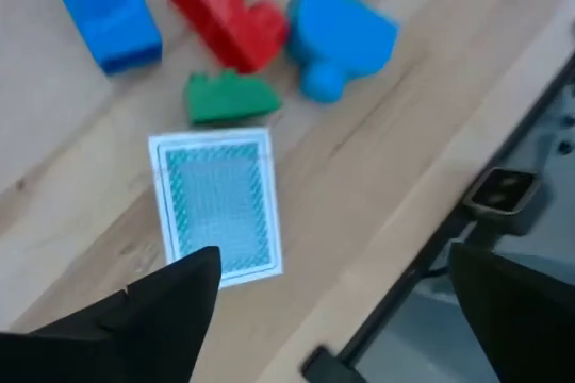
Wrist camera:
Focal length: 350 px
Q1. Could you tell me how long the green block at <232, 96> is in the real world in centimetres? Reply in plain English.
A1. I make the green block at <232, 96> about 4.4 centimetres.

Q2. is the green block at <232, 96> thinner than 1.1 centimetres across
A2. no

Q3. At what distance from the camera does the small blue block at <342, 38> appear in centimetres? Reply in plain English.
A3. That's 19.4 centimetres.

